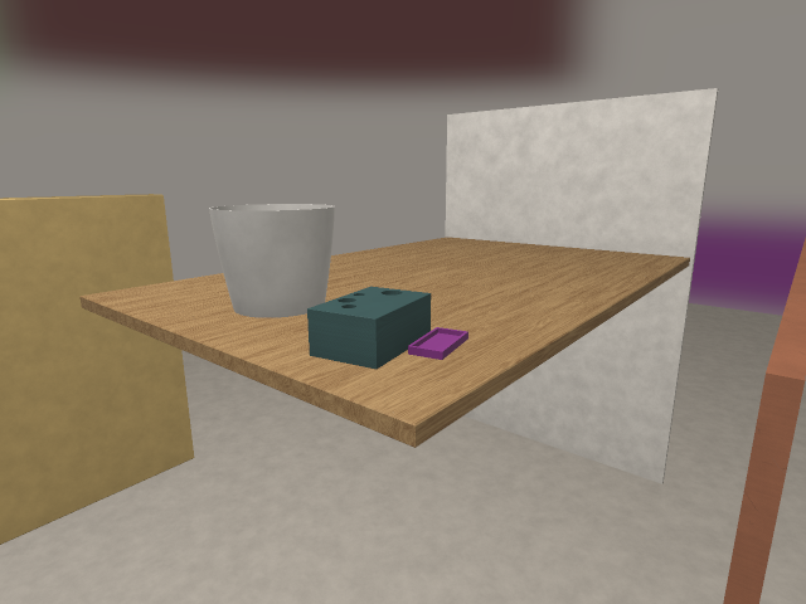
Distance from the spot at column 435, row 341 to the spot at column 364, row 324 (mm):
156
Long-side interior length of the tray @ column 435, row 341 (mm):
102
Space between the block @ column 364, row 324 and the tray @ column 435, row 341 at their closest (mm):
7
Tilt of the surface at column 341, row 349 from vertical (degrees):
0
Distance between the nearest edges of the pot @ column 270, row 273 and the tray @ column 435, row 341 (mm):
276
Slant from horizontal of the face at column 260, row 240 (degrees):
83
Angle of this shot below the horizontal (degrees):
14
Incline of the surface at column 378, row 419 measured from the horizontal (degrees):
89
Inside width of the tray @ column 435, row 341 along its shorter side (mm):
48
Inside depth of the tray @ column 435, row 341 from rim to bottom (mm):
8
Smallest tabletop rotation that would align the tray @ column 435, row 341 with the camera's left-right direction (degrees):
63
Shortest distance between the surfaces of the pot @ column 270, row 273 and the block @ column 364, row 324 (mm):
144
